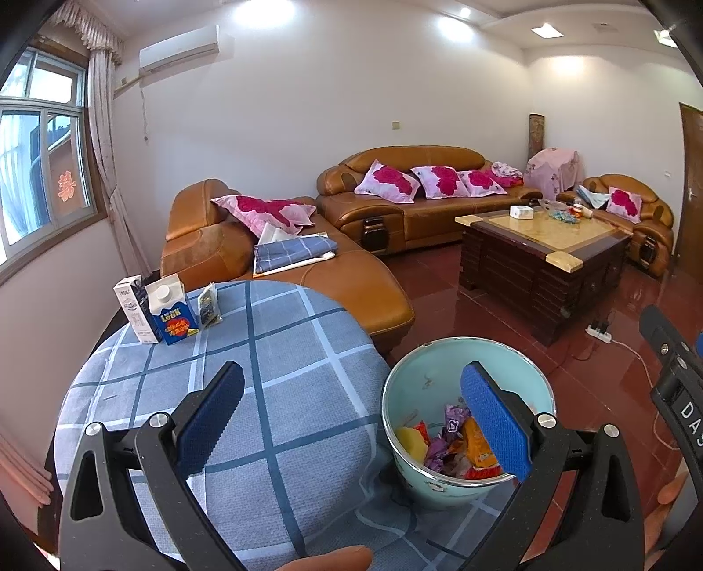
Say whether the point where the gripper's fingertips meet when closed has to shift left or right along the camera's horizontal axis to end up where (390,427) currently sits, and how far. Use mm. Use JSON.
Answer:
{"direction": "right", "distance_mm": 40}

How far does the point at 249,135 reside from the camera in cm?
213.4

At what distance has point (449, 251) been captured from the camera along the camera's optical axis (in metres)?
2.139

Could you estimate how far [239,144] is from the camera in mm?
2137

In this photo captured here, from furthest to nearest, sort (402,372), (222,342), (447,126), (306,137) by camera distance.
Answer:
1. (447,126)
2. (306,137)
3. (222,342)
4. (402,372)

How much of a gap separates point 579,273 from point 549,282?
158 mm

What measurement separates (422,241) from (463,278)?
0.576 metres

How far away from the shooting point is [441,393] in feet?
1.329

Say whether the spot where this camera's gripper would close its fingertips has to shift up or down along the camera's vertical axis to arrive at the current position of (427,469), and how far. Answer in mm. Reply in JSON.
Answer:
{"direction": "down", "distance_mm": 135}

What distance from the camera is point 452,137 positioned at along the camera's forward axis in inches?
111.06

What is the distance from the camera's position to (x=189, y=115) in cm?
181.9

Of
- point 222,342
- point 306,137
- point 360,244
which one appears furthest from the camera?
point 306,137

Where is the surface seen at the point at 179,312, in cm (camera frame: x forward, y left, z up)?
(40.9, 30.5, -4.1)

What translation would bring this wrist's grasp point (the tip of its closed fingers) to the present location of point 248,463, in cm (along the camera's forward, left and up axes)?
(8.5, 10.4, -14.0)

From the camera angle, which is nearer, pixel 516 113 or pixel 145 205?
pixel 145 205

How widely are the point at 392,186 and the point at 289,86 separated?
145.9 cm

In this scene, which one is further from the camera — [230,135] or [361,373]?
[230,135]

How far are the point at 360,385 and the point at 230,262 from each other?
106.4cm

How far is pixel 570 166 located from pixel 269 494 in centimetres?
421.5

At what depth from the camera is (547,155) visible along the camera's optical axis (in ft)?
8.937

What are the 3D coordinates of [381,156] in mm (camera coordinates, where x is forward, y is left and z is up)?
(2375, -279, 1266)

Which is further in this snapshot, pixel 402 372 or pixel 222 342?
pixel 222 342

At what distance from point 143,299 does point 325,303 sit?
341mm

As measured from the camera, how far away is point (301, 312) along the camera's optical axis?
17.69 inches

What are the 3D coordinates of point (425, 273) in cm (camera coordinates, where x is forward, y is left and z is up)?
(185.3, -51.7, 10.8)

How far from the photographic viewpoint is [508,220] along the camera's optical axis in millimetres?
1387

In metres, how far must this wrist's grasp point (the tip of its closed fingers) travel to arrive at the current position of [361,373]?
0.197
